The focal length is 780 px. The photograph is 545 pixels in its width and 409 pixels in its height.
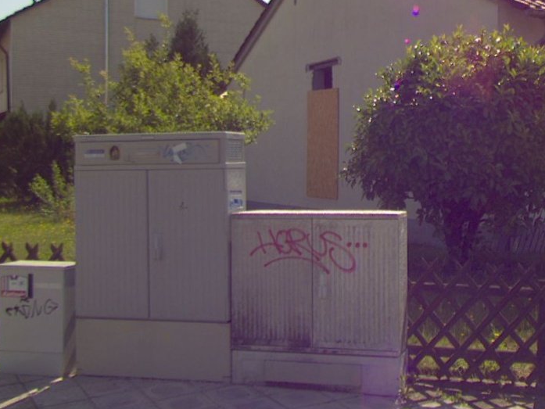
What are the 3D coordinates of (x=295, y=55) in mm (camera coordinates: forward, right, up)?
(16292, 524, 3011)

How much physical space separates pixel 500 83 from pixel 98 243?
4439mm

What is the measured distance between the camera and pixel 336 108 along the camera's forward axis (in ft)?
48.3

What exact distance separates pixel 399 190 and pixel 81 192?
182 inches

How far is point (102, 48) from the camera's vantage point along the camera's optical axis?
30.6 metres

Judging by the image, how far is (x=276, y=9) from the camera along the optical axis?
1710cm

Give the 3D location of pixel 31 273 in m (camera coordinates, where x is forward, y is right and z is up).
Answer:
(5.62, -1.62, -0.45)

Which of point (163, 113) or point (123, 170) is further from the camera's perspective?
point (163, 113)

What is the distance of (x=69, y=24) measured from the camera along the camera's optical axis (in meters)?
30.2

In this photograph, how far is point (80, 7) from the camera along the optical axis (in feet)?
99.3

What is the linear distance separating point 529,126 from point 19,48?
25518 millimetres

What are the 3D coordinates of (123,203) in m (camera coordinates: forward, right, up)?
(5.38, -0.98, 0.01)

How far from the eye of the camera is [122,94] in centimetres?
1053

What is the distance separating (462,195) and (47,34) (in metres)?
25.3

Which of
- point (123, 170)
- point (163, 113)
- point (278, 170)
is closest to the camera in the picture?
point (123, 170)

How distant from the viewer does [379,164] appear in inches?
304

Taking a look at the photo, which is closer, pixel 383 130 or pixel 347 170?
pixel 383 130

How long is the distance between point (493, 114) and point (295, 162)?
910 centimetres

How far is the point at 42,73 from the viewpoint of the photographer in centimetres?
2990

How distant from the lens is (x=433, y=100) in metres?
7.74

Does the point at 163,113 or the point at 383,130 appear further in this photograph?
the point at 163,113

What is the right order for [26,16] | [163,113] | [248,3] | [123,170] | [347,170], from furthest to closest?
[248,3], [26,16], [163,113], [347,170], [123,170]

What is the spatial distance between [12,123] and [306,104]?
947 cm
